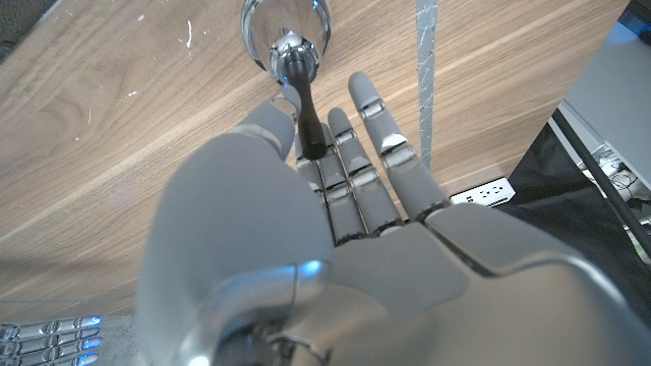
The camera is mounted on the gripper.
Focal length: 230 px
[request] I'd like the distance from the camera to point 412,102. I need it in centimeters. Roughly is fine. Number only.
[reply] 30
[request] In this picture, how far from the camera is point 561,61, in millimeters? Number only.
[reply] 301
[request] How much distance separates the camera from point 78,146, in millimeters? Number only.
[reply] 248
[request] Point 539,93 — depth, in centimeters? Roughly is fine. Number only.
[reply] 35
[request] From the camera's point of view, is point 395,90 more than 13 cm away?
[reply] yes
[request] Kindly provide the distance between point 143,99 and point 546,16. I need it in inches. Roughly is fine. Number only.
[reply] 17
